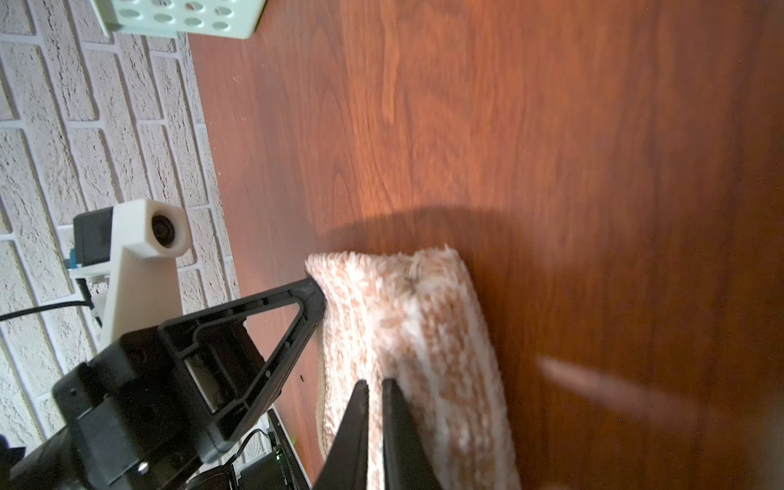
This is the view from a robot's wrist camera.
Question: Should the end effector go left or right so it's aligned with the mint-green perforated basket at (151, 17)?
A: right
B: left
Answer: B

Question: How much reach is still needed along the approach axis to get level with the mint-green perforated basket?
A: 0.426 meters
B: 0.239 meters
C: 0.075 meters
D: 0.134 meters
Answer: D

Question: Is the cloth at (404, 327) within a radius of 0.059 meters around the gripper fingertips?
A: Yes
B: No
Answer: A

